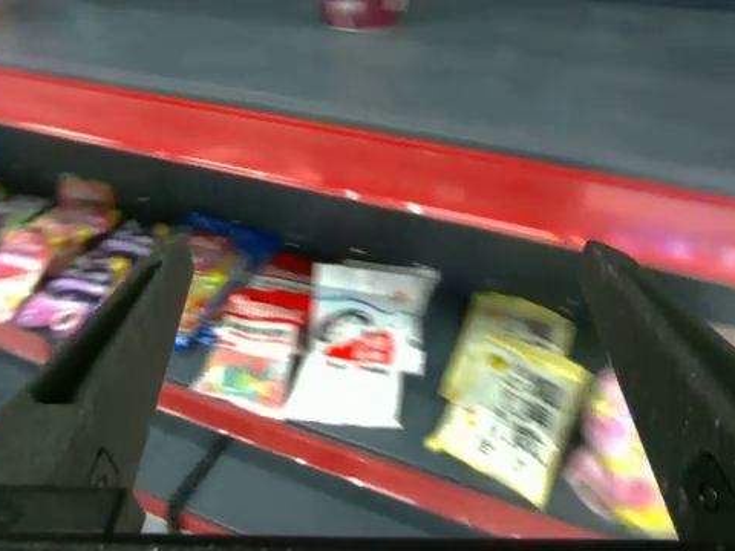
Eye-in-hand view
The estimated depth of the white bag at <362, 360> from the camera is 63.9 cm.
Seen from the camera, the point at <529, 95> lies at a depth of 33.0 cm.
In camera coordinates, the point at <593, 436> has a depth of 50.6 cm.
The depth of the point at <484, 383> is 63.2 cm.
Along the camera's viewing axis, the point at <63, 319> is 71.1 cm out.
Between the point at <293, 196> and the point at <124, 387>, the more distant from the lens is the point at <293, 196>.
